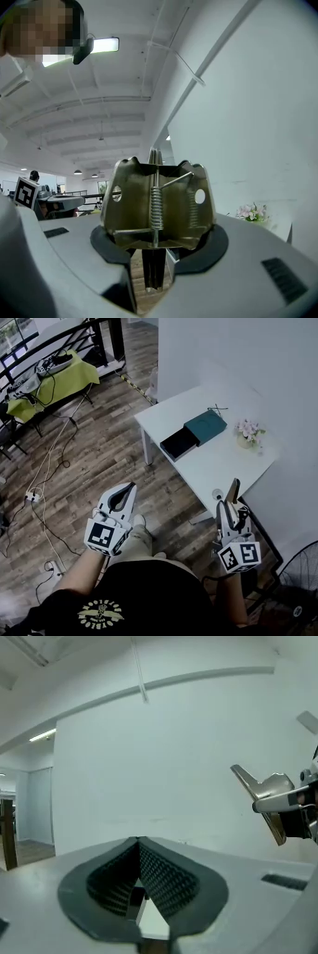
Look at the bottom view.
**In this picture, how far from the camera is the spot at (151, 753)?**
1.013 m

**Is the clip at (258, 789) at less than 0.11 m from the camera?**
no

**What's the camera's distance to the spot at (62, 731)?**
1.149 m

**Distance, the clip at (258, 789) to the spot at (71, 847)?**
1.385 m

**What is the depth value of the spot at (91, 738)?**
1.092 m

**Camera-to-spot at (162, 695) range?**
1.001 m

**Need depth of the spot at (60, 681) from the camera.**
1.126 m

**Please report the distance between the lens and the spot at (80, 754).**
1.108 m

